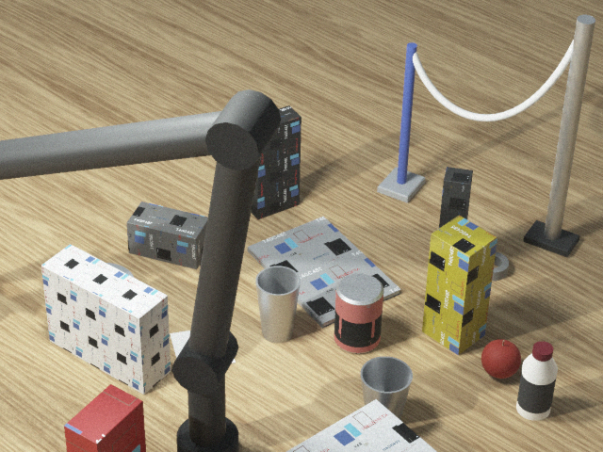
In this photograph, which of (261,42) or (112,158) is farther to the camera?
(261,42)

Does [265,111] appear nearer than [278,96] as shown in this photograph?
Yes

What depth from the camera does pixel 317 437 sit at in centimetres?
216.7

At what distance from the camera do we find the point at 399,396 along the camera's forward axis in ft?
7.39

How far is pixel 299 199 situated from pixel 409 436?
2.145 feet

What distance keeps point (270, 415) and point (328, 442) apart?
6.91 inches

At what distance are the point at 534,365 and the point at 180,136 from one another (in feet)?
2.28

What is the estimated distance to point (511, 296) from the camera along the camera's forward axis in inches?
99.86

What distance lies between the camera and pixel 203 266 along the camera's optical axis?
6.580 ft

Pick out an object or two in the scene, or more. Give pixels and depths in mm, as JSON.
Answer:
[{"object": "can", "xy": [358, 313], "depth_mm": 2363}]

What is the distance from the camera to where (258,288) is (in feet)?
7.79

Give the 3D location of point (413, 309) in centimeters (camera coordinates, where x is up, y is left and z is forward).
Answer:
(-13.6, -18.2, 250.6)

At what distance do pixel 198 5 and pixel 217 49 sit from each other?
17.8 cm

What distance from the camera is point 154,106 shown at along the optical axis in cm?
294.2

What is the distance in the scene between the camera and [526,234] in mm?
2642

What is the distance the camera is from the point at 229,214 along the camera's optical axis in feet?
6.32

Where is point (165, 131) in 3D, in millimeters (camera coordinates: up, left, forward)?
(117, 168, 1900)

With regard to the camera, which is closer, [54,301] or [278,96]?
[54,301]
